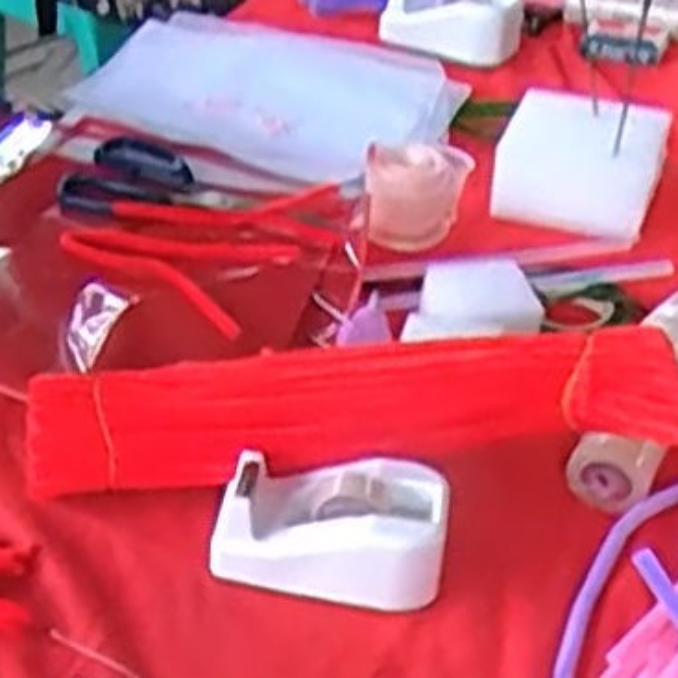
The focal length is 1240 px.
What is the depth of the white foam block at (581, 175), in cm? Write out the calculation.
Edge pixels: (495, 148), (659, 179)
Physical span ≈ 10.0 cm
Span in the image = √((659 - 495)² + (179 - 148)²) = 167 px
Distance = focal length · physical span / span in the image = 1240 · 10.0 / 167 = 74.3 cm
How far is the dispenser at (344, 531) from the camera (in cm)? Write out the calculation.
Edge pixels: (218, 509), (445, 544)
Physical span ≈ 10.1 cm
Span in the image = √((445 - 218)² + (544 - 509)²) = 230 px
Distance = focal length · physical span / span in the image = 1240 · 10.1 / 230 = 54.5 cm
